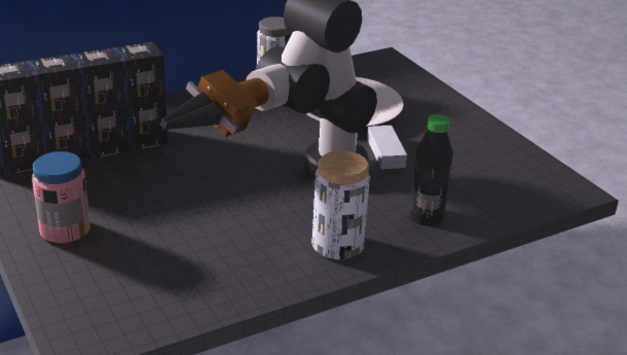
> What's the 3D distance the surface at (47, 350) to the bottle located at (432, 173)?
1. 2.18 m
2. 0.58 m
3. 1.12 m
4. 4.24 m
2. 0.58 m
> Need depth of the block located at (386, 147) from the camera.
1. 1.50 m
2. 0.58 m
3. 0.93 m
1. 1.50 m
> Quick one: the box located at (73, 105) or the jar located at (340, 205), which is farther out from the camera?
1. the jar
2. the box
2. the box
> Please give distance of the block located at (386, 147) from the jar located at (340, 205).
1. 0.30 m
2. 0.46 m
1. 0.30 m
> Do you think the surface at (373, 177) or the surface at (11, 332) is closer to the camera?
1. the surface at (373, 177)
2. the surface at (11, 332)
1. the surface at (373, 177)
